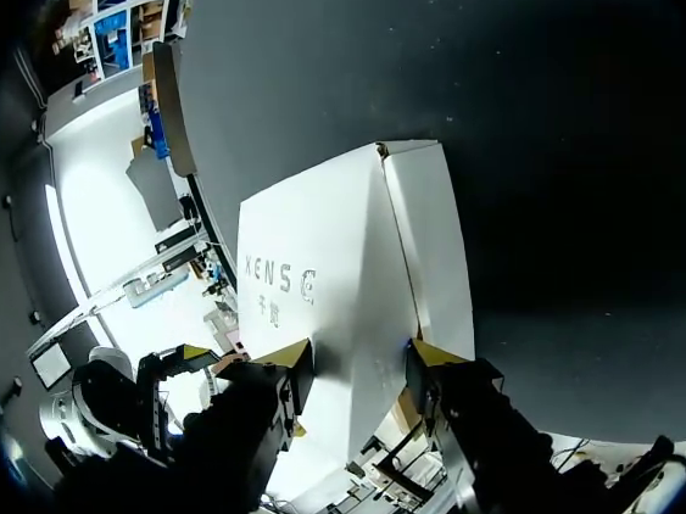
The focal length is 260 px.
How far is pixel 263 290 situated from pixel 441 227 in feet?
0.378

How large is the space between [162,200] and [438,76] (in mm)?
3229

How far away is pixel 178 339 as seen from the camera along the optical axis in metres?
2.718

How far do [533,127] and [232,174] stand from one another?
390 mm

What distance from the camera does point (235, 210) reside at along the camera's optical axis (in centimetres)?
42.4

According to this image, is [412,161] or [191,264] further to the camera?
[191,264]

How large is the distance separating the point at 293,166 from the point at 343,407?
0.184 m

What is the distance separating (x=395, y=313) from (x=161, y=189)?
3.217 meters

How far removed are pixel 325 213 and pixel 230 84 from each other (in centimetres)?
26.8

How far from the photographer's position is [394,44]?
0.291ft

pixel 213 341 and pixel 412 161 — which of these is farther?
pixel 213 341

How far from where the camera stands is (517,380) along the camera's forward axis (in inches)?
4.65

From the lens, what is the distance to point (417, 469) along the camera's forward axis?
8.476ft

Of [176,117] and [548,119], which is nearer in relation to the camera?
[548,119]

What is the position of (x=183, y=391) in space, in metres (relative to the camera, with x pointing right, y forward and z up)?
(-2.162, 2.588, -1.782)

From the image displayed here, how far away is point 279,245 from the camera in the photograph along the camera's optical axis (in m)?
0.141

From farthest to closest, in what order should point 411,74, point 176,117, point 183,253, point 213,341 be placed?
point 213,341 → point 176,117 → point 183,253 → point 411,74

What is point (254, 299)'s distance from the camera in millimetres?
178

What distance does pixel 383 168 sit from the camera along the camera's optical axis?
0.285 ft

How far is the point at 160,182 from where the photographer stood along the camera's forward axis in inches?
91.62

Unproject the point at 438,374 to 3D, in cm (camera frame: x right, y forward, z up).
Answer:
(3.1, 7.5, -3.9)

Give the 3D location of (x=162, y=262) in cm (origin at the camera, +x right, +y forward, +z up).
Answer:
(-100.2, 116.7, -3.4)

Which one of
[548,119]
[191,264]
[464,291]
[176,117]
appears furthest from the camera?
[191,264]
